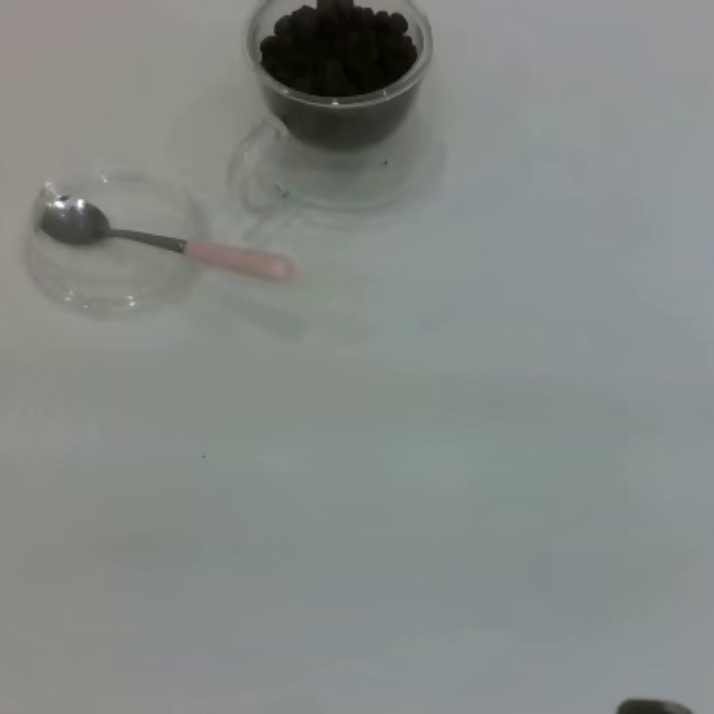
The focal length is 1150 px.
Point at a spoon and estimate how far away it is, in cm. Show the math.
Position in the image: (76, 223)
Opposite edges: (42, 213), (289, 275)
Size in pixels = √((289 - 42)² + (275 - 213)²) = 255 px
True size ≈ 12.6 cm
Depth = focal length × true size / size in pixels = 1150 × 12.6 / 255 = 56.8 cm
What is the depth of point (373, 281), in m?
0.569
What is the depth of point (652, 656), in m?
0.480
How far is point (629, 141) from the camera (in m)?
0.618
